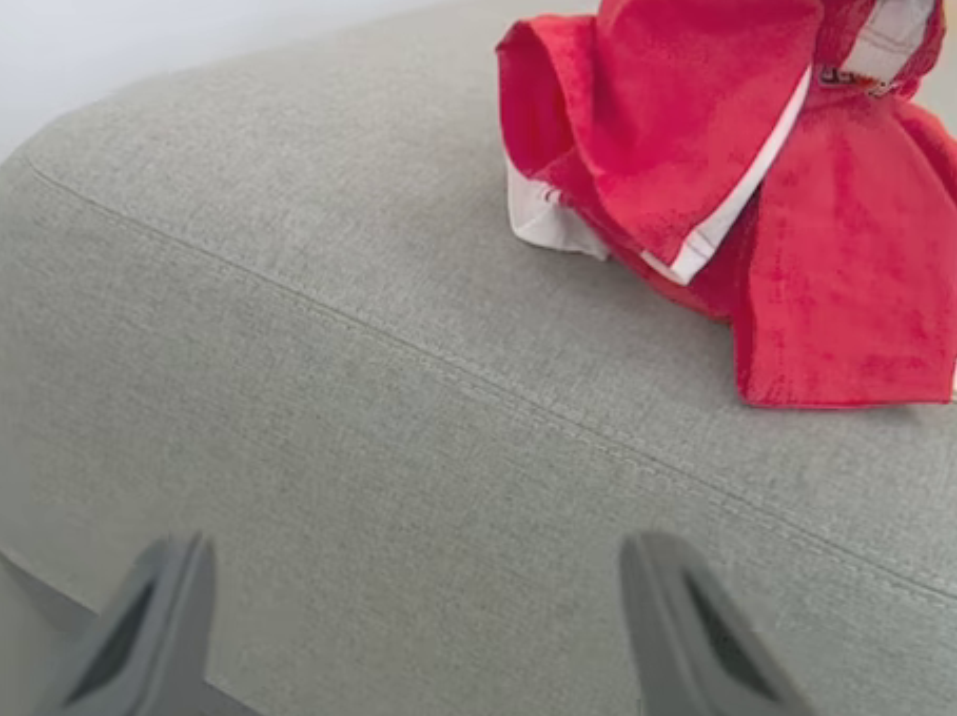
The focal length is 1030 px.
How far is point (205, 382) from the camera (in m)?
0.457
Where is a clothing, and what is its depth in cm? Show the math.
Location: (724, 144)
Opposite edges: (508, 158), (941, 125)
Apparent size = sqrt((941 - 508)^2 + (158 - 125)^2) = 434 px
Actual size ≈ 17.4 cm
Distance from the camera = focal length * actual size / apparent size = 1030 * 17.4 / 434 = 41.3 cm
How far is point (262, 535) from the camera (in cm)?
46.9
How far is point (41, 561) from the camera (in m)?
0.576
